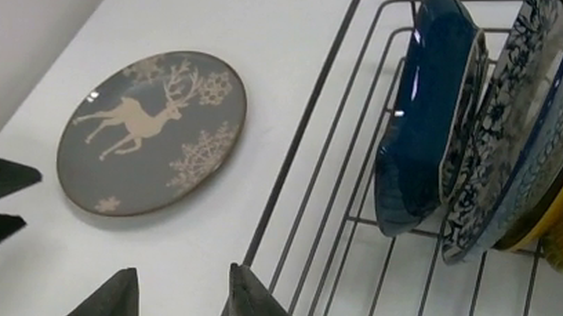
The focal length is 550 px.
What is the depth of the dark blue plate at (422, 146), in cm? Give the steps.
True size ~ 14.4 cm
Edge pixels: (398, 234), (461, 5)
Size in pixels = sqrt((461 - 398)**2 + (234 - 5)**2) = 238 px
Distance from the camera = focal length * true size / size in pixels = 550 * 14.4 / 238 = 33.3 cm
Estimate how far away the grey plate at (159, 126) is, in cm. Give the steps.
True size ~ 21.1 cm
Edge pixels: (65, 191), (238, 76)
Size in pixels = sqrt((238 - 65)**2 + (191 - 76)**2) = 208 px
Distance from the camera = focal length * true size / size in pixels = 550 * 21.1 / 208 = 55.8 cm
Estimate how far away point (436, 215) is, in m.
0.413
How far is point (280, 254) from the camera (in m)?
0.452
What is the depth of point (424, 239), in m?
0.411
